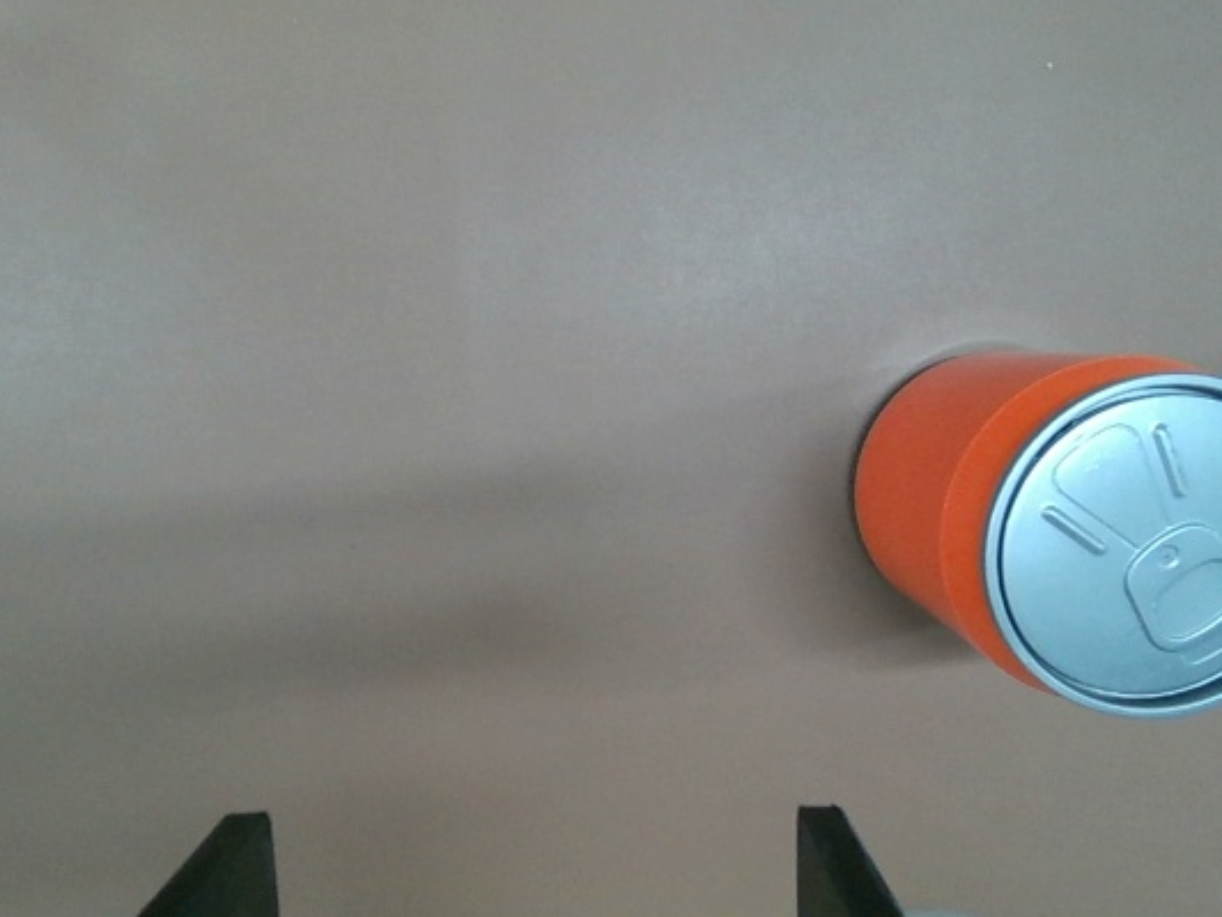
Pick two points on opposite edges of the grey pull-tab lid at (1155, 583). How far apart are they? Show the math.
Actual size ≈ 16.2 cm
Edges: (1155, 378), (1155, 713)
Apparent size = 713 - 378 = 335 px
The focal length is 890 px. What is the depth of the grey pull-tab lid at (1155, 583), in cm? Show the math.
Depth = focal length * actual size / apparent size = 890 * 16.2 / 335 = 43.0 cm
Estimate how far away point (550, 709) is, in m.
0.651
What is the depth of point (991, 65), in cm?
56.1
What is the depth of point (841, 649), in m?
0.636
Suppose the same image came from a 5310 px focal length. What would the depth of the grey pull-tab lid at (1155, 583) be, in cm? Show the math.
Depth = focal length * actual size / apparent size = 5310 * 16.2 / 335 = 256.8 cm
